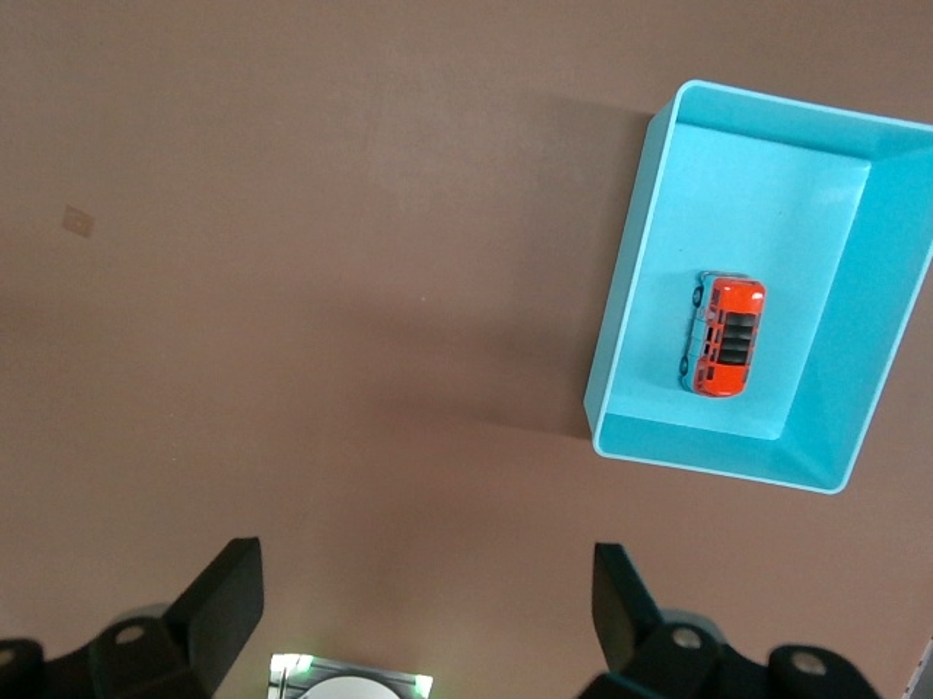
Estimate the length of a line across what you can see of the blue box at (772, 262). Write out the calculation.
Actual size ≈ 32.4 cm
Opposite edges: (723, 474), (809, 104)
Size in pixels = √((809 - 723)² + (474 - 104)²) = 380 px
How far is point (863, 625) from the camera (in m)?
0.668
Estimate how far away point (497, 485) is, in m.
0.627
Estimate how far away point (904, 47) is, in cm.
52.7
